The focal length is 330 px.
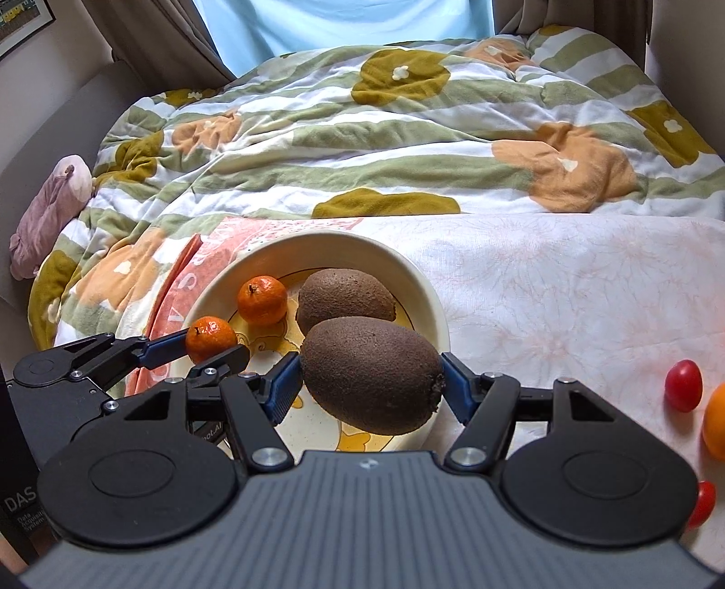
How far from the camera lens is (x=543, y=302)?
217mm

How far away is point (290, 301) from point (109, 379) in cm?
15.0

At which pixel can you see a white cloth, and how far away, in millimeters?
(567, 281), 220 millimeters

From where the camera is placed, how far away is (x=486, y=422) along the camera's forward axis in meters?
0.07

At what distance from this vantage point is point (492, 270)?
24.1cm

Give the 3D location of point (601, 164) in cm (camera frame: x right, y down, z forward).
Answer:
(42.2, -20.6, 47.4)

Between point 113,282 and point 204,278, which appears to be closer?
point 204,278

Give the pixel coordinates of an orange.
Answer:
(715,422)

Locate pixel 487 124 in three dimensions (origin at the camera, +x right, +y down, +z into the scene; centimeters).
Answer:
(24.3, -31.0, 60.0)

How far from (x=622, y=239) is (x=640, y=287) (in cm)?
4.7

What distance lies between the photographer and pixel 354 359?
0.387 feet

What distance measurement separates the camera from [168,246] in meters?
0.67

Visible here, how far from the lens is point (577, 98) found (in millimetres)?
555

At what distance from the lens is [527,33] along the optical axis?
0.81 meters

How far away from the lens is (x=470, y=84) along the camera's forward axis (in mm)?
622

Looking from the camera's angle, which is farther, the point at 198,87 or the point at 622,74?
the point at 198,87

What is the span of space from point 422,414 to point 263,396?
58 millimetres

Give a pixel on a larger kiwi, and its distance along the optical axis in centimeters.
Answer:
(372, 374), 11.5 centimeters

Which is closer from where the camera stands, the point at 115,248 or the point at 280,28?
the point at 115,248

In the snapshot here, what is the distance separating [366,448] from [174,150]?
3.166 feet
